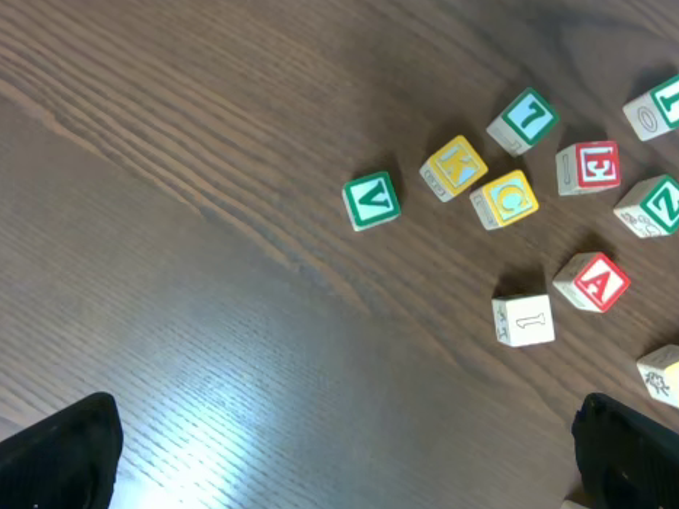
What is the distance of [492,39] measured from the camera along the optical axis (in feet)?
1.124

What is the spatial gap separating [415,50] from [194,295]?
0.237 meters

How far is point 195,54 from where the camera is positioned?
33.8 cm

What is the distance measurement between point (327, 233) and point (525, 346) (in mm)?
162

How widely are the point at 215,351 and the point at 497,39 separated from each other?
0.302 meters

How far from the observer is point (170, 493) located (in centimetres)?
32.6

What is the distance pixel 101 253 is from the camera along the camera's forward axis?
33.1 cm

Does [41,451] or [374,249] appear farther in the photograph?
[374,249]

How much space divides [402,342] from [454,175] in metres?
0.120

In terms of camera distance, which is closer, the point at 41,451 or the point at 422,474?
the point at 41,451

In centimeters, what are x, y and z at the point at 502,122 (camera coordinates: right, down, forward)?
(10.9, -8.8, 31.4)

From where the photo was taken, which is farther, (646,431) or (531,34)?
(531,34)

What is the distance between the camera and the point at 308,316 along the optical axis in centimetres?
33.2

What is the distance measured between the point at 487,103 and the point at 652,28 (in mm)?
138

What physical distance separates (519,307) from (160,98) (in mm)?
286

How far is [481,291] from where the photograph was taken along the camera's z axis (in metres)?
0.335

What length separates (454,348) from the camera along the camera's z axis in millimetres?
333

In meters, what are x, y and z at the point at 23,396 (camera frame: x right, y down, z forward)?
(-0.219, 0.098, 0.326)

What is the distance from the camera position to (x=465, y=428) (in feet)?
1.087

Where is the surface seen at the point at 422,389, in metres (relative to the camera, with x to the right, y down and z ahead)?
(0.058, 0.095, 0.332)

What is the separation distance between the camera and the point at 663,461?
0.223ft
